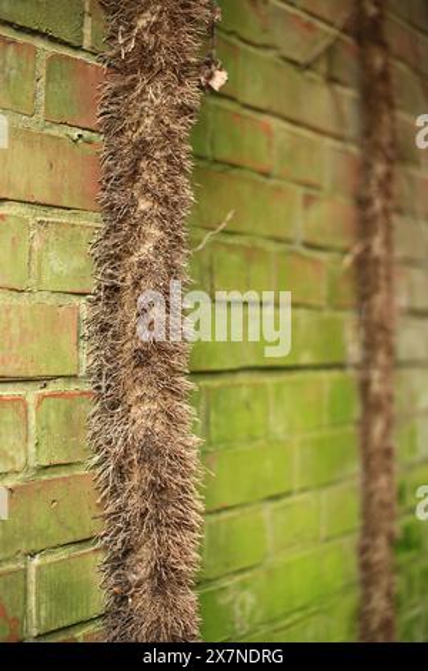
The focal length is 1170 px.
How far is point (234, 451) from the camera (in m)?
1.266
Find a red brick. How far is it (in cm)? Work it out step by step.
Position in the image: (72, 92)
Endpoints: (66, 56), (82, 127)
Size in pixels = √((82 − 66)² + (127 − 56)²) = 73 px
Actual size ≈ 6.7 cm
Distance from the camera = focal length × actual size / size in pixels = 1170 × 6.7 / 73 = 107.4 cm
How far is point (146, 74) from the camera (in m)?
1.093
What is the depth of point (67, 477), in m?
1.073
